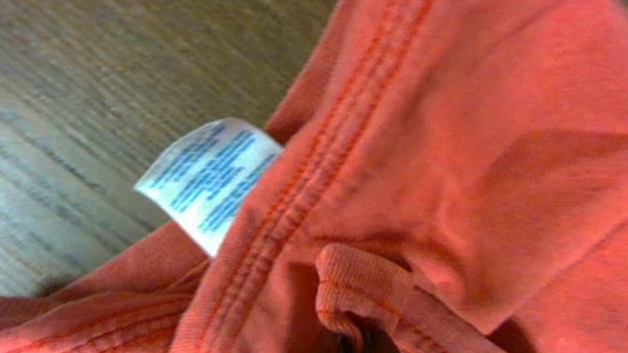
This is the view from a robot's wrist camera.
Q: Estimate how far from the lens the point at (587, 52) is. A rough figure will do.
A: roughly 8 cm
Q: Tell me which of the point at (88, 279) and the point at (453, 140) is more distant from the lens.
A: the point at (88, 279)
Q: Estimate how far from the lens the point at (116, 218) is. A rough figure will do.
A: roughly 12 cm
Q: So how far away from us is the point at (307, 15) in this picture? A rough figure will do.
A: roughly 12 cm
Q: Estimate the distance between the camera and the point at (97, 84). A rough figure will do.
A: roughly 12 cm
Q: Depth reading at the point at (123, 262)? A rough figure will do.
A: roughly 12 cm
